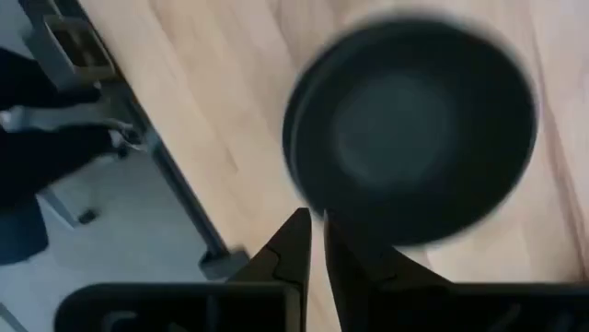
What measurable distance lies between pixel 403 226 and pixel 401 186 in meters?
0.04

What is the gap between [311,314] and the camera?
34.7 centimetres

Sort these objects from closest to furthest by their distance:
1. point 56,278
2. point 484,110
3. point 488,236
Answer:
1. point 484,110
2. point 488,236
3. point 56,278

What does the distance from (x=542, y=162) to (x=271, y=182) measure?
0.25m

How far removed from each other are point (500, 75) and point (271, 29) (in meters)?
0.17

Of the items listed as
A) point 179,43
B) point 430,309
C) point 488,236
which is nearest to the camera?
point 430,309

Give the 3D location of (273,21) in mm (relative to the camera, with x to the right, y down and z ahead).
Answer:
(-16, -123, 250)

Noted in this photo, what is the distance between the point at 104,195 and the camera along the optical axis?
52.57 inches

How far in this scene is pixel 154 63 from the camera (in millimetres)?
270

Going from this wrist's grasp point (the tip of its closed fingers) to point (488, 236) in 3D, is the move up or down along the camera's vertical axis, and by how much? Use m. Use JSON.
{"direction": "down", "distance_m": 0.050}

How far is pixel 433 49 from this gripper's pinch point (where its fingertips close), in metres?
0.14

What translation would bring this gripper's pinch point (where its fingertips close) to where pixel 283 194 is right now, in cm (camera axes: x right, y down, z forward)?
(-1.9, 0.7, 19.2)

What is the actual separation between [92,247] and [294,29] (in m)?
1.62

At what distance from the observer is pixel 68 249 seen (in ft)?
4.80

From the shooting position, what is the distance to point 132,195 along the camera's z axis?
51.85 inches

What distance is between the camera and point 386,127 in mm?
244

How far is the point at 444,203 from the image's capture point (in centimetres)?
22.8

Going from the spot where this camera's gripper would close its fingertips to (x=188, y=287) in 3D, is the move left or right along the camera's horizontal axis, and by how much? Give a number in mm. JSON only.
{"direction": "left", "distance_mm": 23}

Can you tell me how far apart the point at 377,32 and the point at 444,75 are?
71 mm

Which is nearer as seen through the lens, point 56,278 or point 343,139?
point 343,139

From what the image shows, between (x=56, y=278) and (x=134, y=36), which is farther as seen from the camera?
(x=56, y=278)

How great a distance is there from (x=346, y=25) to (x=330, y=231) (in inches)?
8.15

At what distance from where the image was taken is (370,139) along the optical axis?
250 mm

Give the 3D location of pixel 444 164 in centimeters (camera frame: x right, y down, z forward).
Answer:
(12.0, -0.3, 23.7)

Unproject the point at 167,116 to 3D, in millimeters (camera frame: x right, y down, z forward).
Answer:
(-119, -49, 285)

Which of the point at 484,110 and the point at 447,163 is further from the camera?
the point at 447,163

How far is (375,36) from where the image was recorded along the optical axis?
16.8 centimetres
